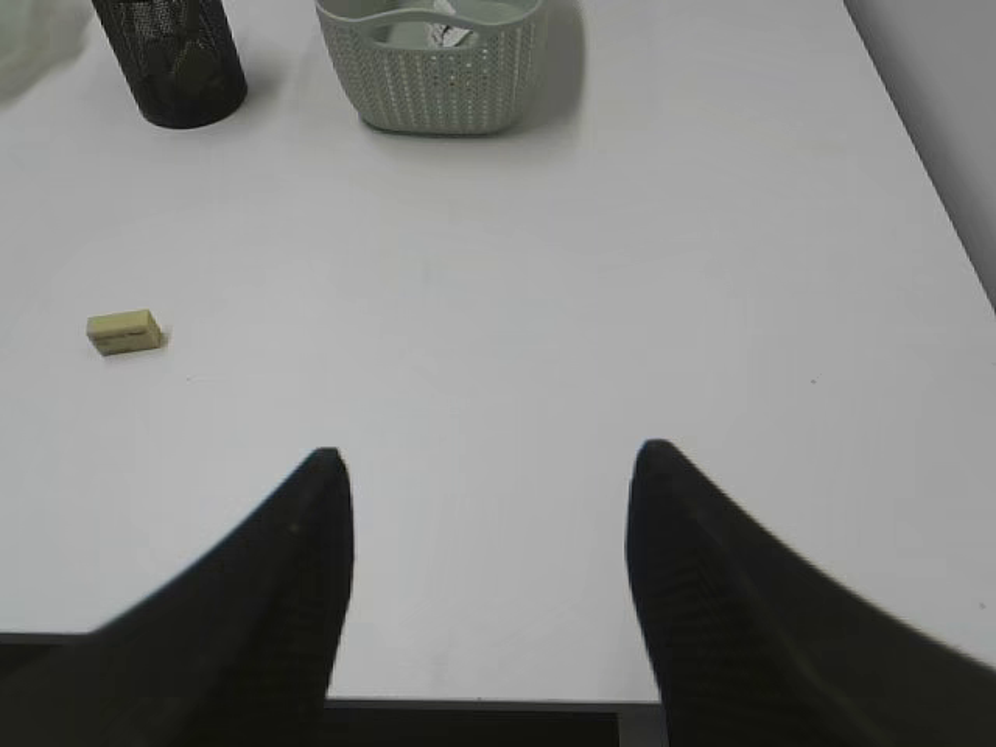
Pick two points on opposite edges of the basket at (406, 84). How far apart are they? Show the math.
Actual size: about 13.4 cm
Edge pixels: (335, 67), (542, 67)
Apparent size = 542 - 335 = 207 px
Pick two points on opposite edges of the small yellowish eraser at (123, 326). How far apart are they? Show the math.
Actual size: about 2.2 cm
Edge pixels: (122, 312), (127, 351)
Apparent size = sqrt((127 - 122)^2 + (351 - 312)^2) = 39 px
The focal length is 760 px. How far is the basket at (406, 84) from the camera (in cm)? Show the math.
Depth = focal length * actual size / apparent size = 760 * 13.4 / 207 = 49.2 cm
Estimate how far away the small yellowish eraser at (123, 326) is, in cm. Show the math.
Depth = focal length * actual size / apparent size = 760 * 2.2 / 39 = 42.9 cm
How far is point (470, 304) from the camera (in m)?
0.43
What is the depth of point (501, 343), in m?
0.42
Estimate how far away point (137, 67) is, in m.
0.51
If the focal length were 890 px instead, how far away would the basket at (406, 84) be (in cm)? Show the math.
Depth = focal length * actual size / apparent size = 890 * 13.4 / 207 = 57.6 cm
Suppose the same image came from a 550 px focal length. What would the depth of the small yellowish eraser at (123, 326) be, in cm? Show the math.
Depth = focal length * actual size / apparent size = 550 * 2.2 / 39 = 31.0 cm
